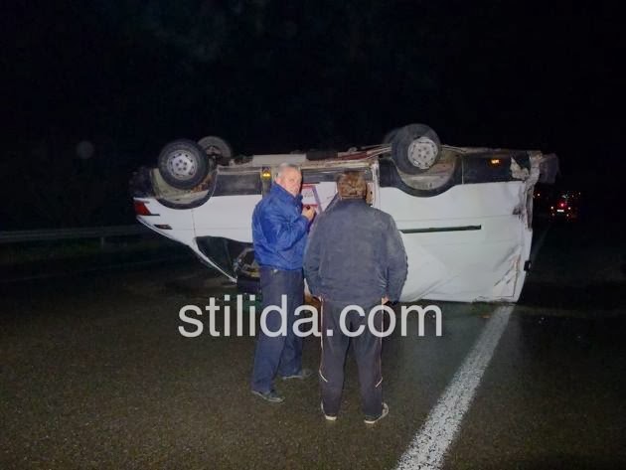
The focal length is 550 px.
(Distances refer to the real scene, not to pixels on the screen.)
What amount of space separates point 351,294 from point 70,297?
216 inches

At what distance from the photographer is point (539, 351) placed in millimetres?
5184

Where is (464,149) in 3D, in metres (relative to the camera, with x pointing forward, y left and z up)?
(5.84, -1.61, 0.91)

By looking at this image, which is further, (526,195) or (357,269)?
(526,195)

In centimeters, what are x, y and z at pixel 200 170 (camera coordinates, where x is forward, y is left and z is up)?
(573, 117, 67)

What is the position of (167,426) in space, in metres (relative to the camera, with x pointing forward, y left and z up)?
(3.56, 0.94, -1.24)

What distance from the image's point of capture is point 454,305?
702 cm

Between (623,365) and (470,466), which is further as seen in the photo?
(623,365)

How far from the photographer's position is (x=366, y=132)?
128 ft

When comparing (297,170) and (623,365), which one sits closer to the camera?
(297,170)

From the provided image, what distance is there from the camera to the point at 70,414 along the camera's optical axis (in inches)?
146

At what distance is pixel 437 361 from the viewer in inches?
194

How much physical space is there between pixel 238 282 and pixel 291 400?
229 cm

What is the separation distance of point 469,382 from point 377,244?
5.52 ft

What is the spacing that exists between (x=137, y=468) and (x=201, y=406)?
86 cm

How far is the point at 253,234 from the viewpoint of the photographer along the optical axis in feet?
13.5

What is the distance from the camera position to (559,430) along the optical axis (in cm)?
349

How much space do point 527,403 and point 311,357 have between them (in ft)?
6.32

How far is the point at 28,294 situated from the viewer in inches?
308

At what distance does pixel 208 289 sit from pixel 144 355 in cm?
315

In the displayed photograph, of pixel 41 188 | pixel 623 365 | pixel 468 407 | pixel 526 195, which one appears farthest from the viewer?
pixel 41 188

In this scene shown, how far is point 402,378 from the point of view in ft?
14.8

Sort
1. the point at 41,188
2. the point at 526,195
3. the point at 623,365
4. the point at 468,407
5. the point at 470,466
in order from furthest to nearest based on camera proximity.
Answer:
the point at 41,188 → the point at 526,195 → the point at 623,365 → the point at 468,407 → the point at 470,466
